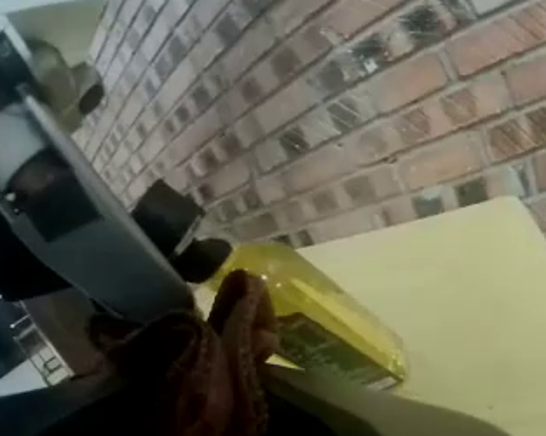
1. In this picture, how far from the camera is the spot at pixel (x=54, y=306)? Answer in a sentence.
The spot at pixel (x=54, y=306) lies at roughly 128.7 centimeters from the camera.
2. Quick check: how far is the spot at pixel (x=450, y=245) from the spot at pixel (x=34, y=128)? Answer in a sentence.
The vector from the spot at pixel (x=450, y=245) to the spot at pixel (x=34, y=128) has a length of 39.0 centimeters.
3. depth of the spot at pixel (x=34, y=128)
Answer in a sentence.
The camera is separated from the spot at pixel (x=34, y=128) by 5.5 centimeters.
